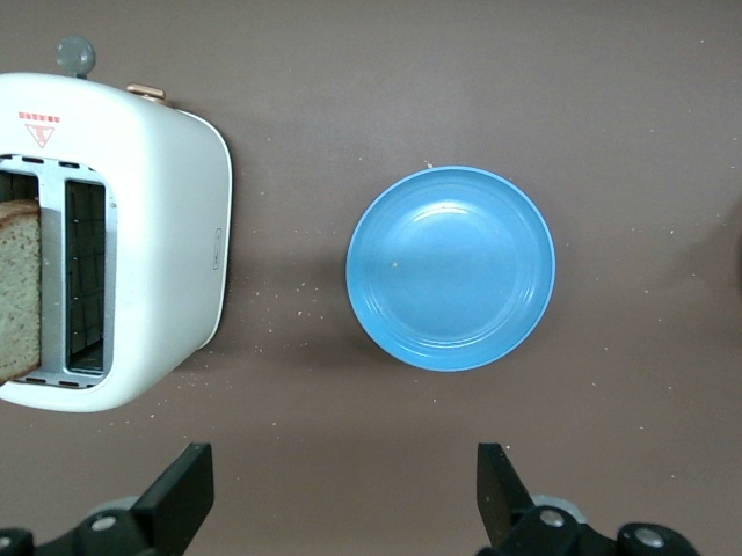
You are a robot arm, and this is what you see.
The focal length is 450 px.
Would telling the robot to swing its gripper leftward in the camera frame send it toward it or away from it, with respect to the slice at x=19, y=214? Toward it.
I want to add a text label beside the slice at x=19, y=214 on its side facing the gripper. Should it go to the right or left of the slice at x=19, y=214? Right.
